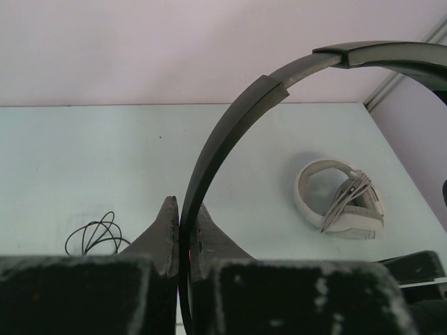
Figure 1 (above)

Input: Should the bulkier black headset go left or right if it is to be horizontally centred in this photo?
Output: Left
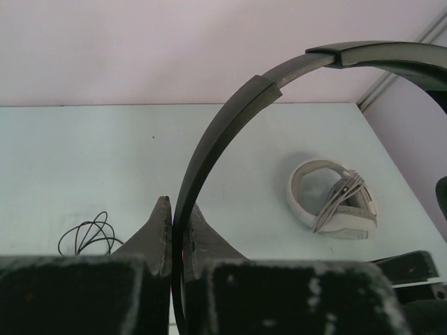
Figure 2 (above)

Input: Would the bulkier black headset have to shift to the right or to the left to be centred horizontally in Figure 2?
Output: Left
